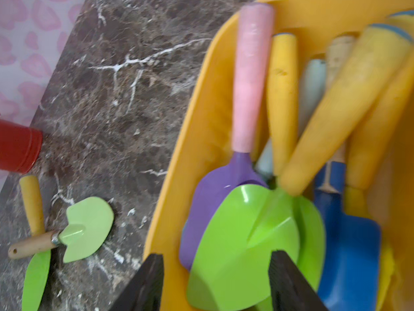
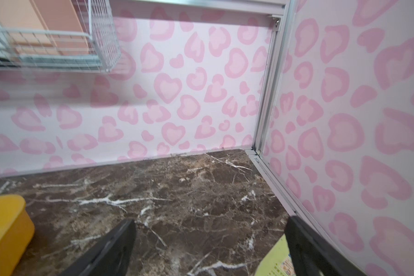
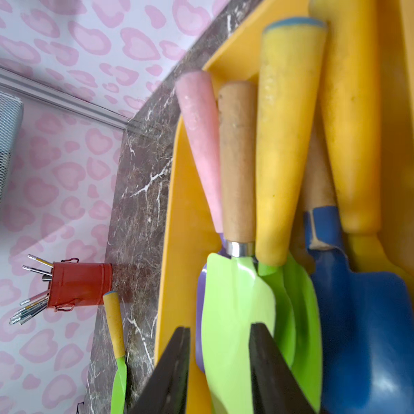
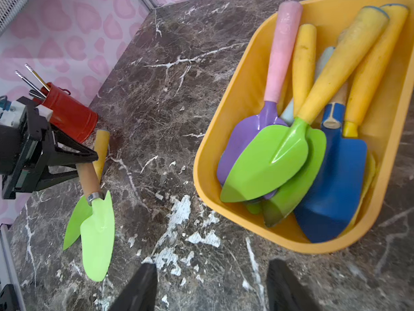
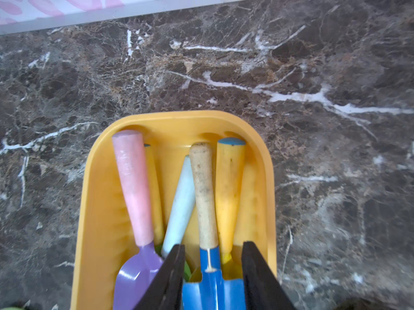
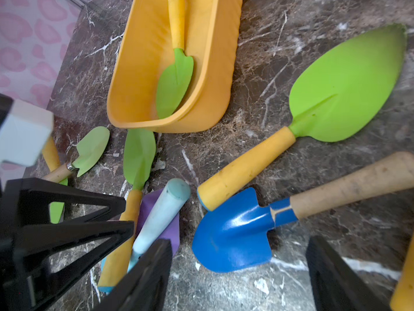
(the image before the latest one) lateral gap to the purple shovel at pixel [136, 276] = left: 3 inches
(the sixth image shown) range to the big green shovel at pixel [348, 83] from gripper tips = 6 inches
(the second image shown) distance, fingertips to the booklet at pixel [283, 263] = 9 inches
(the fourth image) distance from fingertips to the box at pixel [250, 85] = 9 inches
